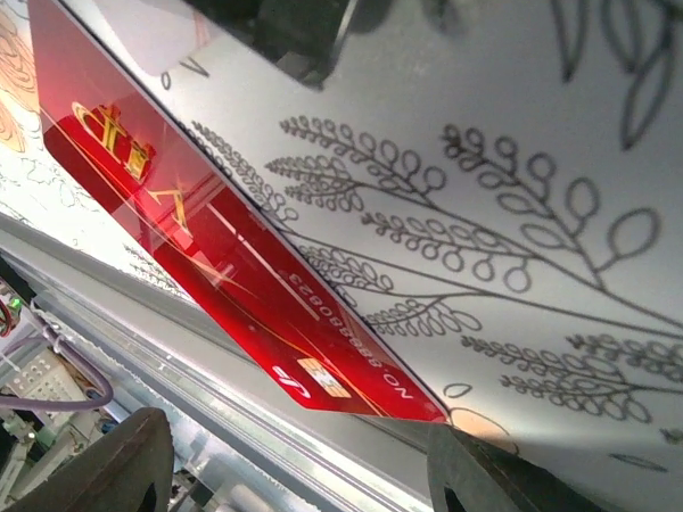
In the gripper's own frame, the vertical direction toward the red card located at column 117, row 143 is up.
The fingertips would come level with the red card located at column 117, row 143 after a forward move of 0.8 centimetres.
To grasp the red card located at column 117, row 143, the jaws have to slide left.
